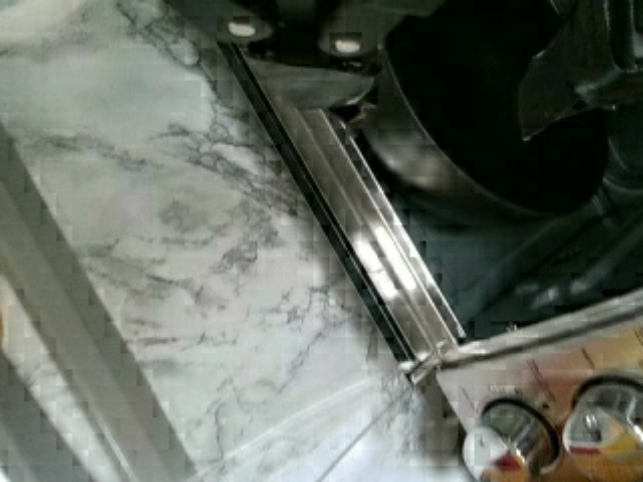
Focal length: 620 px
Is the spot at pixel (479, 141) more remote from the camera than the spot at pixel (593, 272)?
yes
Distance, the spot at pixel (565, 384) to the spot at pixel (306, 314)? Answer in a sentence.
The spot at pixel (565, 384) and the spot at pixel (306, 314) sit about 5.1 in from each other.
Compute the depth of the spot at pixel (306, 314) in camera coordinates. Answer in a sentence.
The spot at pixel (306, 314) has a depth from the camera of 12.9 in.
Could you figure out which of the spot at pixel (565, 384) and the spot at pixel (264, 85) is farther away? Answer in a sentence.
Between the spot at pixel (565, 384) and the spot at pixel (264, 85), the one lying at greater depth is the spot at pixel (264, 85).
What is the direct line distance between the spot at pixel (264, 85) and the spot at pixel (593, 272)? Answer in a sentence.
As the crow flies, the spot at pixel (264, 85) to the spot at pixel (593, 272) is 7.3 in.
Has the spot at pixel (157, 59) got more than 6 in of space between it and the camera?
yes
